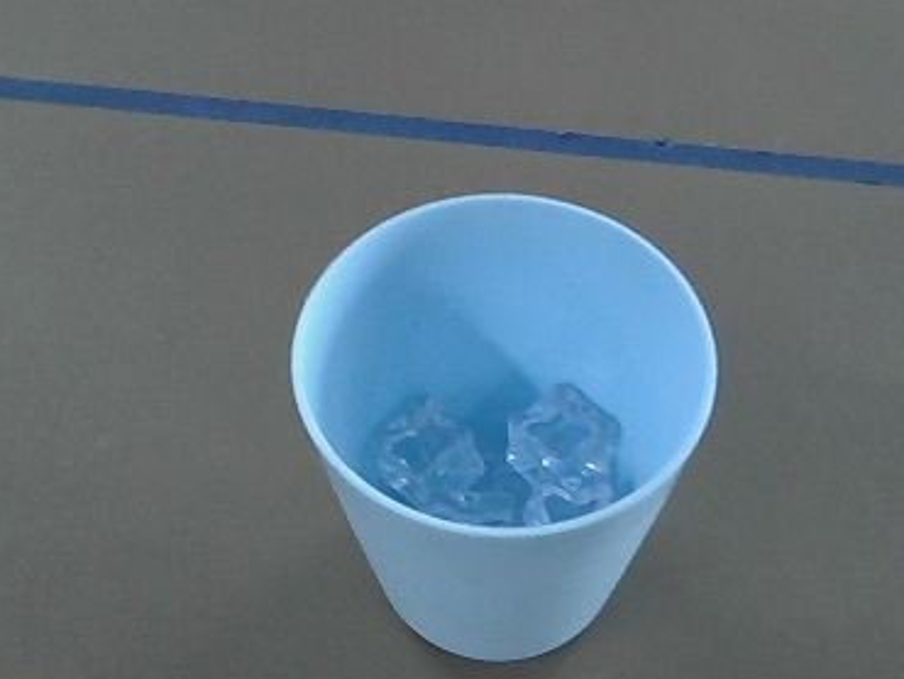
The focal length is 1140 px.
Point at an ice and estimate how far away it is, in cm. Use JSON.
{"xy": [563, 443], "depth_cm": 25.5}
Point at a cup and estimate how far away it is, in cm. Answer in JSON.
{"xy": [470, 304], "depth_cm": 24.5}
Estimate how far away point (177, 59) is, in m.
0.373
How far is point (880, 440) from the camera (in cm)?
30.1
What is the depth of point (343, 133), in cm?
35.7
